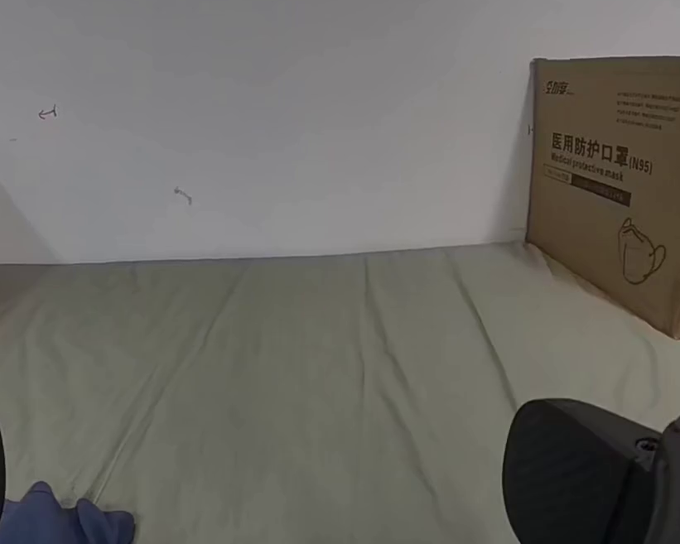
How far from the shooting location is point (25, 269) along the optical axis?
1.018m

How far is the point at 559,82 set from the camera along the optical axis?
1.037 metres

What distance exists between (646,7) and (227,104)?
1.297 m

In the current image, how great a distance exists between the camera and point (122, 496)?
442mm

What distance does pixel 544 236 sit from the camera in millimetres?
1193

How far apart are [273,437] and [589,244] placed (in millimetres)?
832

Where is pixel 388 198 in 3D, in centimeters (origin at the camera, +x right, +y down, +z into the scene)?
(12.3, -18.2, 117.4)

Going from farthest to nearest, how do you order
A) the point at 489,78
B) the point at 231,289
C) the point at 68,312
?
1. the point at 489,78
2. the point at 231,289
3. the point at 68,312

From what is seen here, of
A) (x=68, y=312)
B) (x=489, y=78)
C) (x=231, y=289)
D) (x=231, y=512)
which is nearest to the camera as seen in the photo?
(x=231, y=512)

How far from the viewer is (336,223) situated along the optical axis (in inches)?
46.19

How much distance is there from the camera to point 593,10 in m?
1.089

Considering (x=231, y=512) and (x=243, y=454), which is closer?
(x=231, y=512)

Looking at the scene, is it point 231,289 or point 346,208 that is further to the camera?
point 346,208

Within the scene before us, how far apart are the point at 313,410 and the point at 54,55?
38.29 inches

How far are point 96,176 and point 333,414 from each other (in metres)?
0.817

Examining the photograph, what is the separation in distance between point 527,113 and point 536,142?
0.083m

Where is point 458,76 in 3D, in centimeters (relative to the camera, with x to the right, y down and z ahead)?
(31.0, -47.2, 109.2)

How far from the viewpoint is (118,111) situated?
38.11 inches

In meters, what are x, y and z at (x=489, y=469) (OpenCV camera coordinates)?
(0.177, 0.231, 0.513)

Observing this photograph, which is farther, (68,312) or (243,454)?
(68,312)

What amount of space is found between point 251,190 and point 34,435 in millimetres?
753

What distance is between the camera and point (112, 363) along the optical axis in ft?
2.229

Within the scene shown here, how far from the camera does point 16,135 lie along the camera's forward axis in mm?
933
